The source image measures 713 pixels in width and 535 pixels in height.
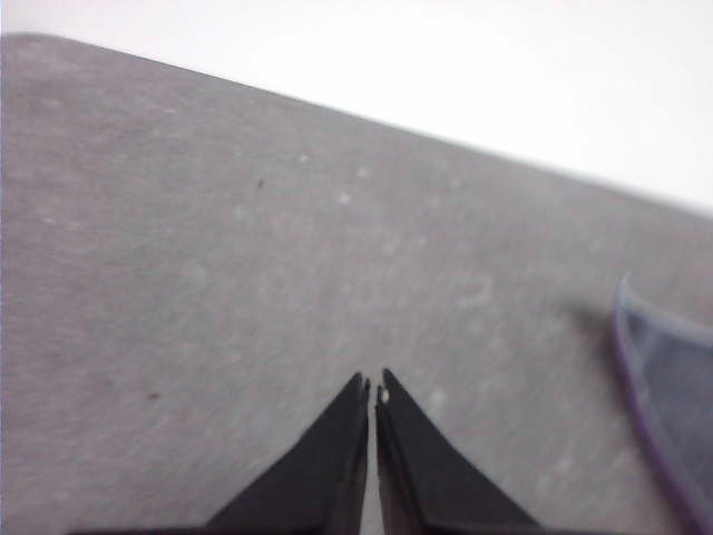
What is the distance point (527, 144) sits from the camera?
717 mm

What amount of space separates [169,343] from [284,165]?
0.271 metres

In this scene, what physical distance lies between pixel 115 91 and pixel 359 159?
0.879ft

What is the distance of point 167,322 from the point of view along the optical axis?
286mm

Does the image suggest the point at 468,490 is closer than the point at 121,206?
Yes

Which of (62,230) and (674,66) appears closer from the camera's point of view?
(62,230)

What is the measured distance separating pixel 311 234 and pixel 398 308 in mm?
101

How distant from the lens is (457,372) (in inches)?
12.53

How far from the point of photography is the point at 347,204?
1.545 ft

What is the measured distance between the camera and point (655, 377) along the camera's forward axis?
373mm

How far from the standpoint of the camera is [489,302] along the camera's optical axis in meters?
0.397

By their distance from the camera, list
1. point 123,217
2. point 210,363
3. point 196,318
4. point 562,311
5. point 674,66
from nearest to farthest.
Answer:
point 210,363 → point 196,318 → point 123,217 → point 562,311 → point 674,66

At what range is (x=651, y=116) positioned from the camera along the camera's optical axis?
69.0cm

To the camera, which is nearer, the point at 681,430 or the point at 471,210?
the point at 681,430

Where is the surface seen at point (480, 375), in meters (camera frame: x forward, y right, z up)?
(0.322, 0.070, -0.069)

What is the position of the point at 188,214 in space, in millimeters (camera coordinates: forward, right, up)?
(383, -138, 39)

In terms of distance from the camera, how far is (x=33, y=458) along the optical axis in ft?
0.672

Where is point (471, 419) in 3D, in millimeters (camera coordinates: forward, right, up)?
(289, 57, -87)

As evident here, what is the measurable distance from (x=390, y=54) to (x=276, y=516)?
0.661m

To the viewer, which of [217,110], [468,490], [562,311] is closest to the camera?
[468,490]

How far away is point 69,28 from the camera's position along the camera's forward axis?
642 millimetres

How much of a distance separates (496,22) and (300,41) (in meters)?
0.246

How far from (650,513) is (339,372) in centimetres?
18.0
